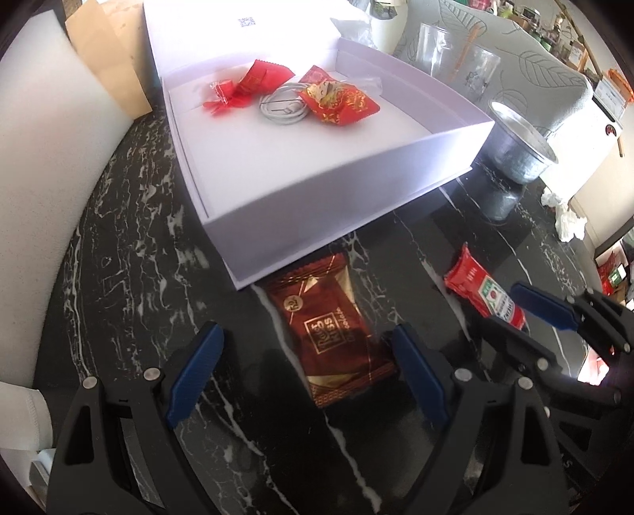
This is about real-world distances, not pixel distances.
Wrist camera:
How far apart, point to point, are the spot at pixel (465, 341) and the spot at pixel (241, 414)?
13 cm.

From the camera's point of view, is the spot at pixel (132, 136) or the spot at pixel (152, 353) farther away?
The spot at pixel (132, 136).

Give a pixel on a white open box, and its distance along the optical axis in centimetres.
(317, 206), 11 cm

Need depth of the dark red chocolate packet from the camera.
11 cm.

